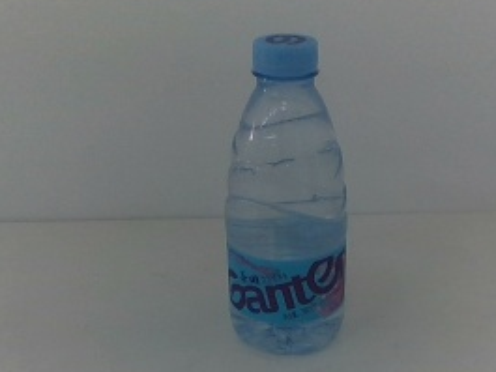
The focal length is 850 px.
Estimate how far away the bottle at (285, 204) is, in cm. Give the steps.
True span ≈ 16.4 cm
Opposite edges: (285, 34), (285, 352)
Span in pixels = 352 - 34 = 318 px
Distance from the camera = focal length × true span / span in pixels = 850 × 16.4 / 318 = 43.8 cm
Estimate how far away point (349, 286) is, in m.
0.537
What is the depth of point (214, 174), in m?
0.622
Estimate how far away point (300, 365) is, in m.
0.459
